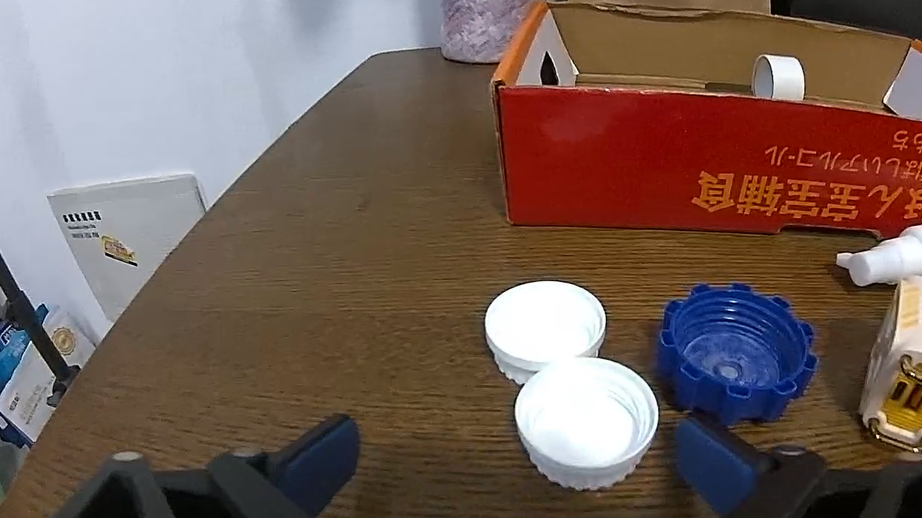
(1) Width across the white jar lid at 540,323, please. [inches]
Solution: 1.7 inches
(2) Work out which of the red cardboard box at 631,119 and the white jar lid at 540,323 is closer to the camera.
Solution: the white jar lid
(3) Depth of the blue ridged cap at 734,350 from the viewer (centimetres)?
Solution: 17.7 centimetres
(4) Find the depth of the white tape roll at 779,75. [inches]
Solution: 13.6 inches
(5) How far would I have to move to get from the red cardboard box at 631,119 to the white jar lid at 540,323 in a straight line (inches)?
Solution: 3.8 inches
